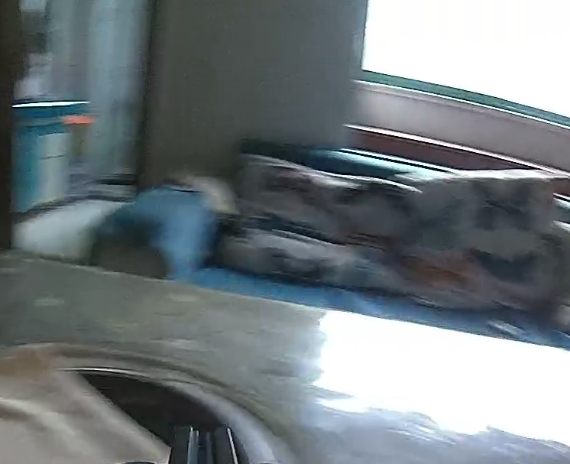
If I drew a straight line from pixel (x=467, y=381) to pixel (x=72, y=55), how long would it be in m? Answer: Roughly 4.24 metres.
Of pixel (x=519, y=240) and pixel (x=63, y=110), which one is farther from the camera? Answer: My answer is pixel (x=63, y=110).
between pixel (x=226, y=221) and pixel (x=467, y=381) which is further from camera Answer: Pixel (x=226, y=221) lies farther out.
